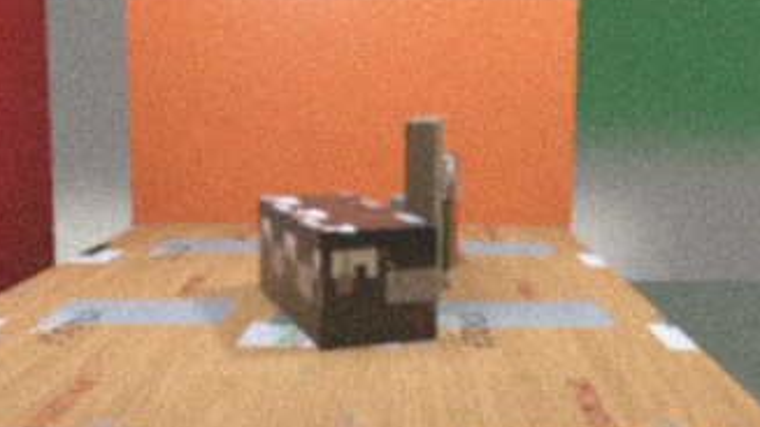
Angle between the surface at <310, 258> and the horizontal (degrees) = 90
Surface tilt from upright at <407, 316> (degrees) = 0
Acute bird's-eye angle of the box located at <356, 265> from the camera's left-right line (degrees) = 71
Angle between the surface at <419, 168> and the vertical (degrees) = 0
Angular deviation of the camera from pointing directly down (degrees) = 82
